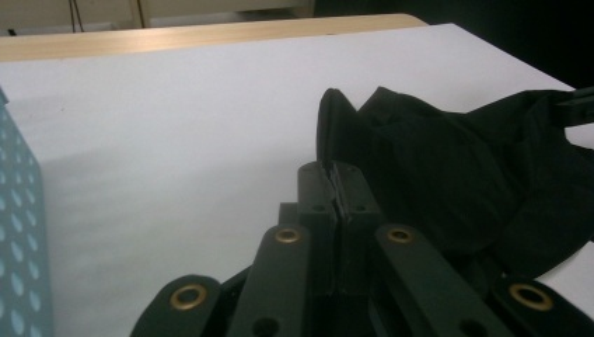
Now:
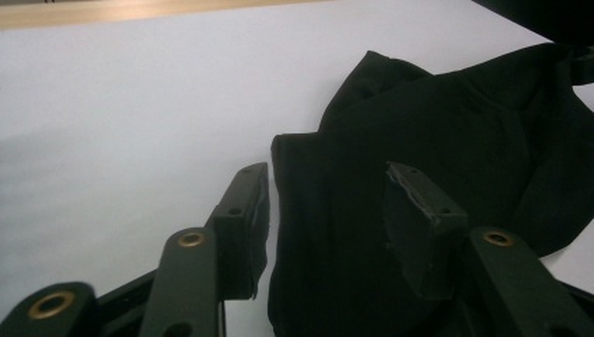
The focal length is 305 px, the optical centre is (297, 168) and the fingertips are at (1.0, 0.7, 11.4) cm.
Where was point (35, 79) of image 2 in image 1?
[91, 103]
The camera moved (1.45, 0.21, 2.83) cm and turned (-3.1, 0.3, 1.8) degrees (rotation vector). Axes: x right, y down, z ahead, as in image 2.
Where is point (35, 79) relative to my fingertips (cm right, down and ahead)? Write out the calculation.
In image 1: (91, 103)
Lens distortion: small
Without the rotation = (91, 103) rotated by (3.1, -0.3, -1.8) degrees = (84, 92)
Shift in x = 84 - 35 = 49 px
Pixels from centre = 84 - 297 = -213 px
Depth = (focal length · move right - pixels from centre · move ahead) / shift = (305 · 1.45 - (-213) · 2.83) / 49 = (442.25 - (-602.79)) / 49 = 1045.04 / 49 = 21.3 cm
Right of the camera ≈ -18.5 cm
Down from the camera ≈ -6.3 cm
From the fingertips = (right, down, depth) - fingertips = (-18.5, -6.3, 21.3) - (1.0, 0.7, 11.4) = (-19.5, -7.0, 9.9) cm
Between the fingers? no
